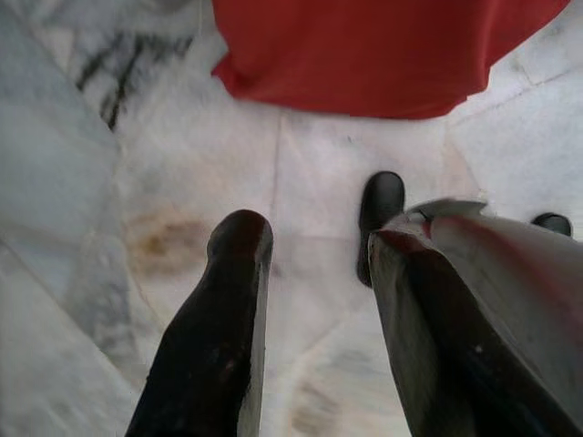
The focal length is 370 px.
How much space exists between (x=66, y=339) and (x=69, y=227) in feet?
0.706

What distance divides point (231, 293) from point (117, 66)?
0.648 meters

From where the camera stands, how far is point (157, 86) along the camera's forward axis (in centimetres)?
59.5

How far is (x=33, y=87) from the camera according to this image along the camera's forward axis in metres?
0.602

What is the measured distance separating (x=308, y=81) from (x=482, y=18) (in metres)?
0.211

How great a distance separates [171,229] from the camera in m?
0.634

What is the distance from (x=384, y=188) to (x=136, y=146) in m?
0.412

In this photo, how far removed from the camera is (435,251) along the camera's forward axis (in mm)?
79

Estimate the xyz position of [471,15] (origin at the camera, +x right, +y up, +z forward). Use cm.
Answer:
(14.0, 15.8, 28.7)

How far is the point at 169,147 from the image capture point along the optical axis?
2.004 feet

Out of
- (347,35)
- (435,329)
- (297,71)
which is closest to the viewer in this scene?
(435,329)

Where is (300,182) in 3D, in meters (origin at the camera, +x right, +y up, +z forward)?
(0.011, 0.058, 0.610)

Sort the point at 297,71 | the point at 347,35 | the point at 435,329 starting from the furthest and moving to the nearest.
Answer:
the point at 297,71 > the point at 347,35 > the point at 435,329

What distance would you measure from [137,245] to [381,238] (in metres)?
0.620

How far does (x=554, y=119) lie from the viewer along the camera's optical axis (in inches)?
22.53

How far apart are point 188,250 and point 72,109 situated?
0.300 metres

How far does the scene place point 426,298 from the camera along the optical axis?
0.067 meters

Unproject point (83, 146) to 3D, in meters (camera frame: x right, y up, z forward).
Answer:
(-0.351, 0.120, 0.615)

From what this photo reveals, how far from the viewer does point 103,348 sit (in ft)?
2.223

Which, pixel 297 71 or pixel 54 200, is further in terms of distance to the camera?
pixel 54 200

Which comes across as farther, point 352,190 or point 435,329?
point 352,190

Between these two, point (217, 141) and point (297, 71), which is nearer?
point (297, 71)

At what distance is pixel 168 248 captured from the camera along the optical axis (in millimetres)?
640
